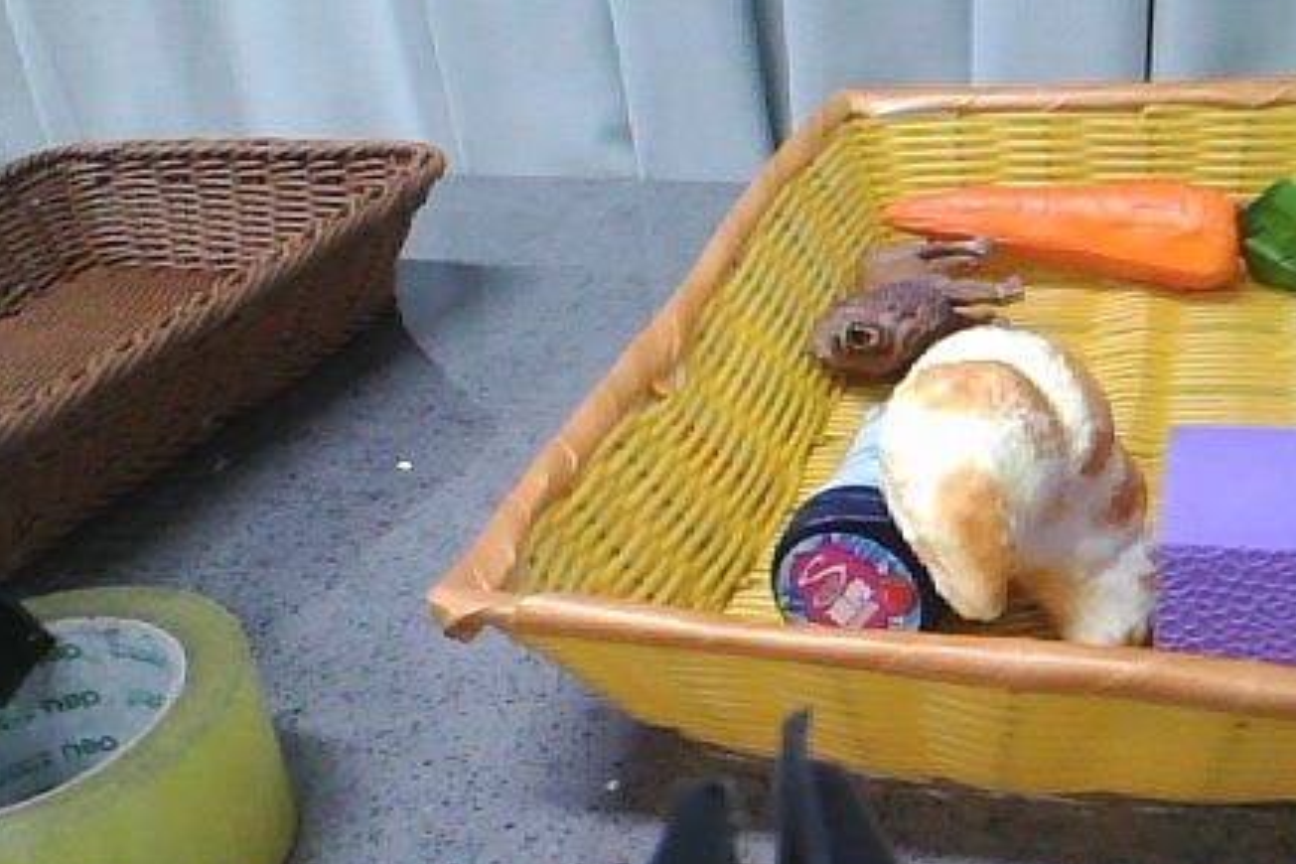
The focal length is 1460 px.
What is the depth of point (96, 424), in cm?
48.8
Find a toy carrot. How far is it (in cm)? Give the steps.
Location: (1145, 230)
Edges: (1133, 279), (1138, 181)
Size in the image = √((1138 - 1133)² + (279 - 181)²) = 98 px
Real size ≈ 3.9 cm
Depth = focal length · real size / size in the image = 1460 · 3.9 / 98 = 58.1 cm
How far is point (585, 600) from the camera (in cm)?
32.8
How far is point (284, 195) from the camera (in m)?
0.70
